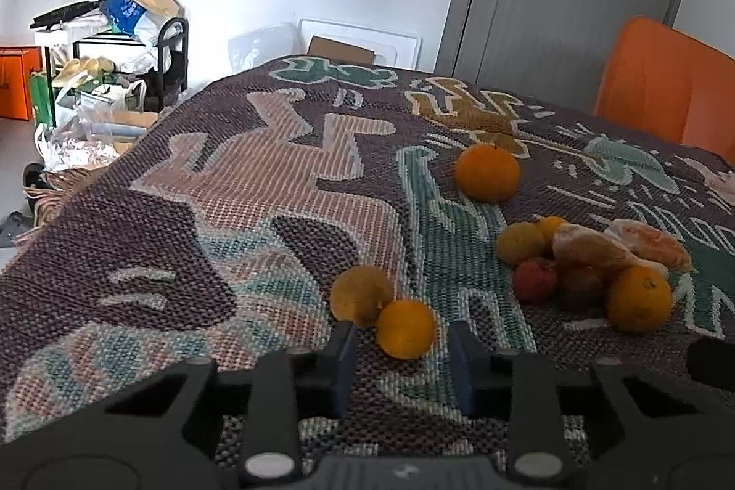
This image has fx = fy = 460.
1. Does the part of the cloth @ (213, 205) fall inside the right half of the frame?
No.
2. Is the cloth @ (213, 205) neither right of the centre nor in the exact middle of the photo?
Yes.
